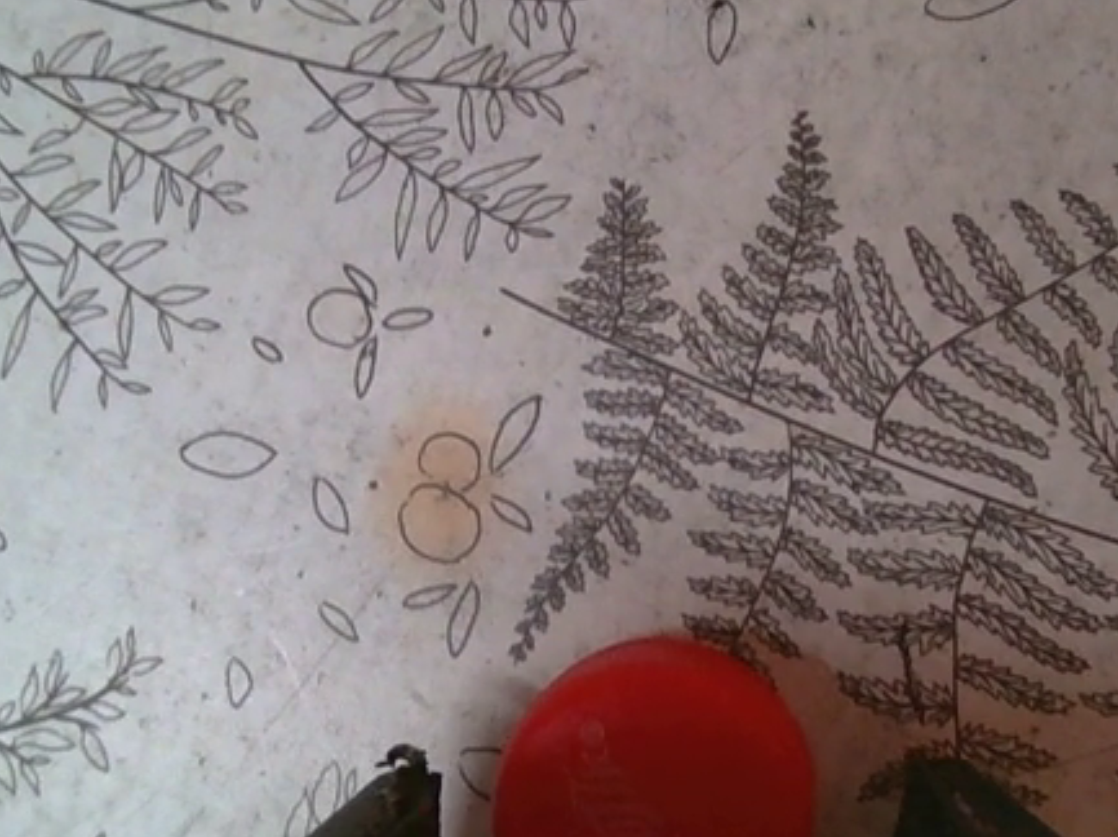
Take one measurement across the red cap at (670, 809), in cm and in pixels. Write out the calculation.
True span ~ 3.0 cm
Endpoints: (491, 809), (814, 809)
Span in the image = 814 - 491 = 323 px
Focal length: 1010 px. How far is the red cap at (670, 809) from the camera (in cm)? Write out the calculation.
Distance = focal length * true span / span in the image = 1010 * 3.0 / 323 = 9.4 cm
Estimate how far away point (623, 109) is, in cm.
10.3
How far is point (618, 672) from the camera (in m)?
0.093
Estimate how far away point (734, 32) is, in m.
0.102
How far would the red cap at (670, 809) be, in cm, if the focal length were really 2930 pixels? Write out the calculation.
Distance = focal length * true span / span in the image = 2930 * 3.0 / 323 = 27.2 cm
